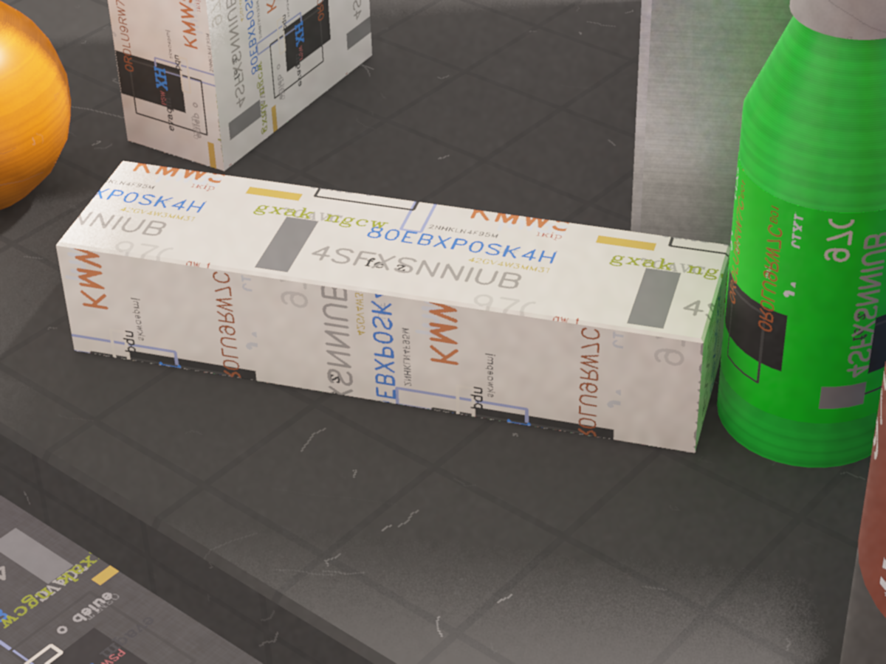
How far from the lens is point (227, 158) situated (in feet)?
1.990

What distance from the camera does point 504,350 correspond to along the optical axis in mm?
488

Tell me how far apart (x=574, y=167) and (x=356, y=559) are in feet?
0.629

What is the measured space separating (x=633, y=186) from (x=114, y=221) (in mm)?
146

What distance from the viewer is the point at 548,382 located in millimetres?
490

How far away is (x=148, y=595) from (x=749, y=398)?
117.2 centimetres

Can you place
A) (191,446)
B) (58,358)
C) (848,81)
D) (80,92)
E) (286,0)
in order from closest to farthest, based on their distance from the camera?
1. (848,81)
2. (191,446)
3. (58,358)
4. (286,0)
5. (80,92)

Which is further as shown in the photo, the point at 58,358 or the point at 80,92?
the point at 80,92

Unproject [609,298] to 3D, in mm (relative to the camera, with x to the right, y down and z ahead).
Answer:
(43, -9, 483)

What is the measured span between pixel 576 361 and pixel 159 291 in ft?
0.381

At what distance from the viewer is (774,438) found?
48.4cm

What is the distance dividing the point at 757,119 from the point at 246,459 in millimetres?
160

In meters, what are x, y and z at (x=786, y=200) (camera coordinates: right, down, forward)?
(0.081, -0.031, 0.442)

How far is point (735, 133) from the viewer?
509mm

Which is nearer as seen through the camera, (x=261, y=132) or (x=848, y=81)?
(x=848, y=81)

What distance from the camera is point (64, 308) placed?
21.62 inches

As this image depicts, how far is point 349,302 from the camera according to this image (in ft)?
1.617

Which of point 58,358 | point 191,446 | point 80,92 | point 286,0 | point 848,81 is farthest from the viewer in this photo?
point 80,92

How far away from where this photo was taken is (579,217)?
582 mm

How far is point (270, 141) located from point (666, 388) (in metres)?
0.199

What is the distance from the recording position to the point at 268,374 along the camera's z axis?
0.516 meters

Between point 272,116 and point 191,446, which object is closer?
point 191,446

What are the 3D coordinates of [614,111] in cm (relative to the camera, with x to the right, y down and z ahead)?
(5.8, -7.5, 63.4)
